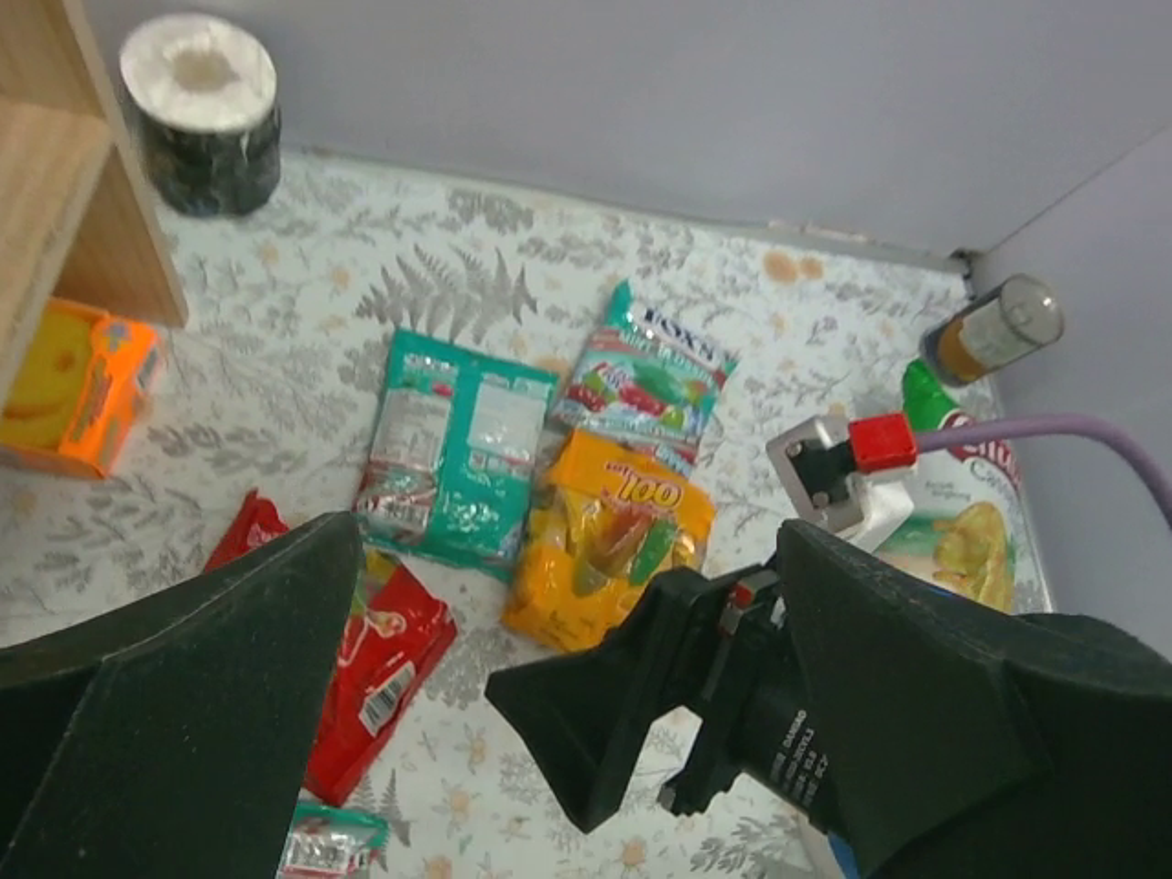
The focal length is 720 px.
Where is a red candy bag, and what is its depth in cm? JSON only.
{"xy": [400, 630], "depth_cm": 45.3}
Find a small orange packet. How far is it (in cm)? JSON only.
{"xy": [616, 520], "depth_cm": 53.2}
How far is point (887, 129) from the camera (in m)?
0.65
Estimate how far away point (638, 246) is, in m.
0.69
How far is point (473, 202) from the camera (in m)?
0.65
